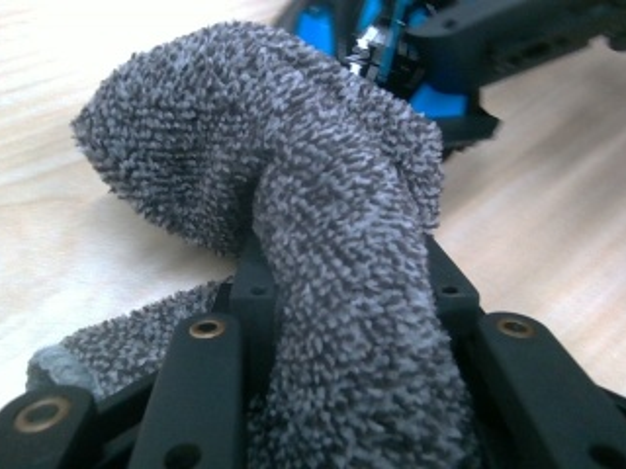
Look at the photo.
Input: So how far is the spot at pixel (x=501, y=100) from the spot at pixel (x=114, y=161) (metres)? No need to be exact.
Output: Around 0.15 metres.
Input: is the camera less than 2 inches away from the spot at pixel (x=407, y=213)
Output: No
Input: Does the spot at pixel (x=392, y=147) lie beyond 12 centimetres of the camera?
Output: No
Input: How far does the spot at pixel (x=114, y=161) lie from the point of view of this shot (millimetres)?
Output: Roughly 80 millimetres from the viewpoint.
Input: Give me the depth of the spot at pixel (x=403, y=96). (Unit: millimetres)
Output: Approximately 120 millimetres.
